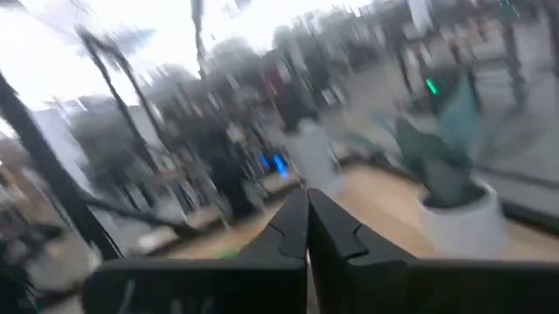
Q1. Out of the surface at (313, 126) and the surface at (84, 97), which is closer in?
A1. surface at (313, 126)

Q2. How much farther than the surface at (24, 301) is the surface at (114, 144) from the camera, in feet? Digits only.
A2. 5.4

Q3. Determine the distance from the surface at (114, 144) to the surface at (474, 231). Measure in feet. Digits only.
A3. 8.4

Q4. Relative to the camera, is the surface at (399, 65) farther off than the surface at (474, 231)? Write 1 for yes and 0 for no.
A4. 1

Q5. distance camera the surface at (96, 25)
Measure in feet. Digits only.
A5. 7.6

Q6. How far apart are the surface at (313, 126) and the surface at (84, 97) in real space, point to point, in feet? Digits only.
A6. 7.7

